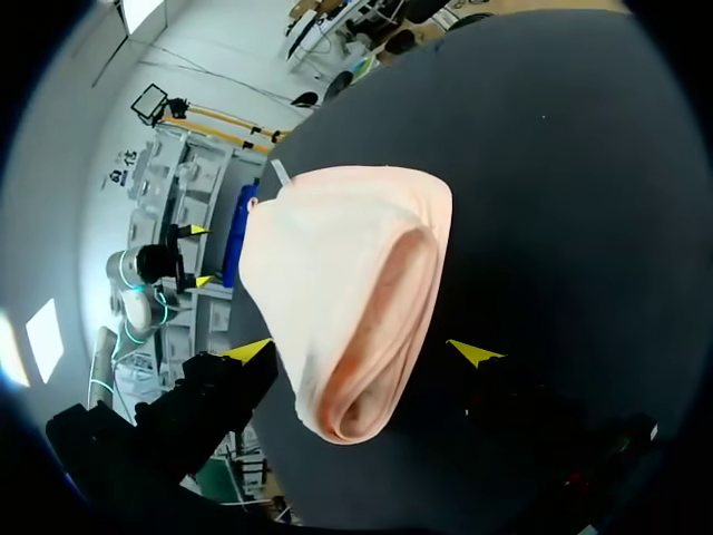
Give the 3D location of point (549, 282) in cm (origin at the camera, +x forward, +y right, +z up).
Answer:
(7.7, 8.1, -0.8)

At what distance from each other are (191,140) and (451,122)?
7.094 feet

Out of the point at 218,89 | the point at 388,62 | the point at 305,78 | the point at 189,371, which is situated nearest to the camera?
the point at 189,371

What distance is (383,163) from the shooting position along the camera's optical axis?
185 mm

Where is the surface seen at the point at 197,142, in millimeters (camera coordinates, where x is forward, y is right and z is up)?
(1455, -1413, 1046)

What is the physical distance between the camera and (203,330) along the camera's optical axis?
179.3 centimetres

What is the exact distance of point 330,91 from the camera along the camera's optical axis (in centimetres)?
134.5

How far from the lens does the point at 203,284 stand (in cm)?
38.5

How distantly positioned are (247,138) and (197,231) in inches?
75.22

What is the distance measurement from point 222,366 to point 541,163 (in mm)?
164

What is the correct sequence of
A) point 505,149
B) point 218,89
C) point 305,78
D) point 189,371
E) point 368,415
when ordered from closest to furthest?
1. point 189,371
2. point 505,149
3. point 368,415
4. point 218,89
5. point 305,78

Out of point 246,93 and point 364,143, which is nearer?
point 364,143

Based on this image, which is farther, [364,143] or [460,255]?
[364,143]

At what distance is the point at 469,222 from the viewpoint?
11.6cm

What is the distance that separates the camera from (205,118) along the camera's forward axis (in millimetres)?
1515

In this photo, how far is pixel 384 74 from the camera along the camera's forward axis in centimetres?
21.4

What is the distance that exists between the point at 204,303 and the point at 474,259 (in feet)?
7.375

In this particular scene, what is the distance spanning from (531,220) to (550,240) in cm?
1.4

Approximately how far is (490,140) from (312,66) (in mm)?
2921

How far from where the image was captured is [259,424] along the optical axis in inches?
14.65

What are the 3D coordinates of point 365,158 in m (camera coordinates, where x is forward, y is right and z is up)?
(0.208, 0.004, 0.100)

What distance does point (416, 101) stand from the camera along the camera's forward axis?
16.4 cm

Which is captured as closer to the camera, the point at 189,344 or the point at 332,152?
the point at 332,152
